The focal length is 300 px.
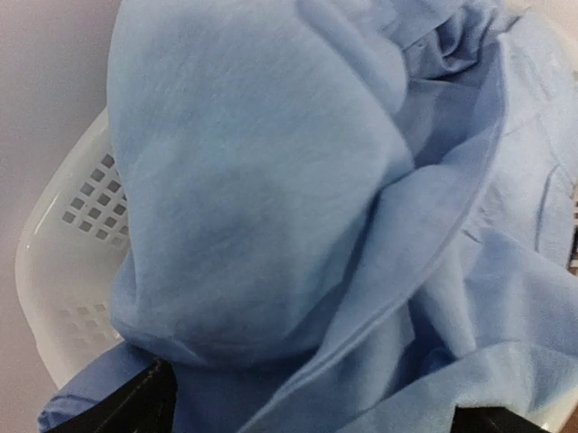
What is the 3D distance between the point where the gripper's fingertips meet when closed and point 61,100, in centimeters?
19.0

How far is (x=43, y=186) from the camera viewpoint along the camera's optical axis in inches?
5.39

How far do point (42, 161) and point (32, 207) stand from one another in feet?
0.09

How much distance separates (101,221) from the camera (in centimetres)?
16.6

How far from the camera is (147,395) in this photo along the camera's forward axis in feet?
0.24

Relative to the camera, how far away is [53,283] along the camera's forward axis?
0.13m

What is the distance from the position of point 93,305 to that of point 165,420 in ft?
0.35

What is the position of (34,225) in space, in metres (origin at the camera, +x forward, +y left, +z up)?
(0.128, 0.148, 0.000)

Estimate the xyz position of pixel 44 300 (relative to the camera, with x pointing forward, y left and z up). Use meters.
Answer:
(0.123, 0.137, -0.041)

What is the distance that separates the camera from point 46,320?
116mm

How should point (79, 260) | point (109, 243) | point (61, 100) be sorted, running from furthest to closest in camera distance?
point (109, 243) > point (79, 260) > point (61, 100)

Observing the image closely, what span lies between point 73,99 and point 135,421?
0.17 meters

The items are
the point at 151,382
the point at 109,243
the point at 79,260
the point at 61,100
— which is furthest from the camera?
the point at 109,243

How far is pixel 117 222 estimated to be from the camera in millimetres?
177

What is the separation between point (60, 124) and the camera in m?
0.14

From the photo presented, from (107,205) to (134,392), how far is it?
13.5 centimetres

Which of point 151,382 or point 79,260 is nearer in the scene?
point 151,382

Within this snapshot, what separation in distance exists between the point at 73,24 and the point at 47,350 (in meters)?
0.17

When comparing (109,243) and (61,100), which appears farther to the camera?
(109,243)

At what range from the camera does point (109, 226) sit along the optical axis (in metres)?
0.17

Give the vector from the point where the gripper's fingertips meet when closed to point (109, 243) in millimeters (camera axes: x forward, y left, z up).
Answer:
(85, 127, 41)

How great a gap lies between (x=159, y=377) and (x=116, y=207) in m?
0.13

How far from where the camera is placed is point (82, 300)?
14.7cm

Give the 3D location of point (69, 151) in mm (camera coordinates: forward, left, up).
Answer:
(146, 139, 46)
